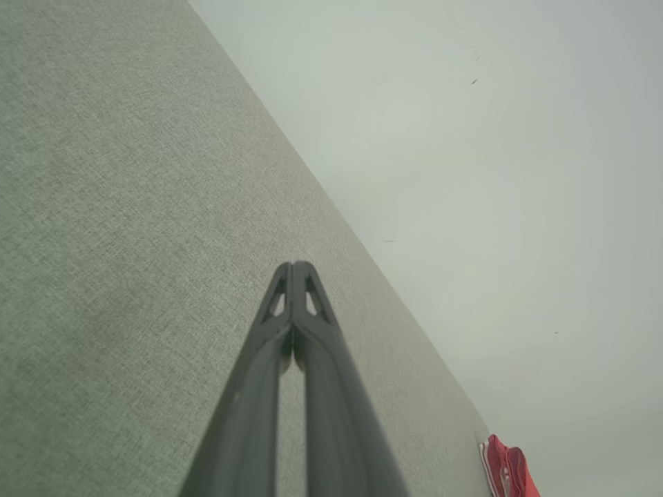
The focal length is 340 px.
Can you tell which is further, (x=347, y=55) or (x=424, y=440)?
(x=347, y=55)

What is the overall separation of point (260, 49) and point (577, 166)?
549 mm

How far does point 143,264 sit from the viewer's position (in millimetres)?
164

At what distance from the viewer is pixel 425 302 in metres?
0.749

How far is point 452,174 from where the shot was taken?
2.027ft

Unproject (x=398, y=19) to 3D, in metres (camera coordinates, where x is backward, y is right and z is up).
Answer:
(-0.513, 0.097, 0.335)

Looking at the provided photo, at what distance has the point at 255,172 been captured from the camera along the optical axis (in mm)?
322

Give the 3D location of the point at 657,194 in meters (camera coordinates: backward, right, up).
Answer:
(-0.604, 0.541, 0.090)

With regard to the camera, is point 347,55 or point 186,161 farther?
point 347,55

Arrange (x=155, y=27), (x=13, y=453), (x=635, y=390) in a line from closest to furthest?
(x=13, y=453)
(x=155, y=27)
(x=635, y=390)

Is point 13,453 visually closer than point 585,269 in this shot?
Yes

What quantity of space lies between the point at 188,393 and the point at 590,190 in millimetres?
703

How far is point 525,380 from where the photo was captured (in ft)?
2.736

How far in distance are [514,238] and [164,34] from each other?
641mm

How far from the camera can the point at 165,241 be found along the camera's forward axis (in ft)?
0.594

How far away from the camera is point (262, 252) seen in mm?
259

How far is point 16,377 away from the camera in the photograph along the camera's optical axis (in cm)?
10.2

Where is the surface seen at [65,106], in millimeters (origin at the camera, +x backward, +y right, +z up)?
(-163, -142, 77)

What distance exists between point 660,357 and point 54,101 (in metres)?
1.088

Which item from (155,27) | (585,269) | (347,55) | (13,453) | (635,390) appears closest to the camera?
(13,453)

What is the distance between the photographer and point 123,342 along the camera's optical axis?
0.140 m

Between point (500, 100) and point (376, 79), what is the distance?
195 millimetres

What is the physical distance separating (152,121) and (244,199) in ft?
0.291
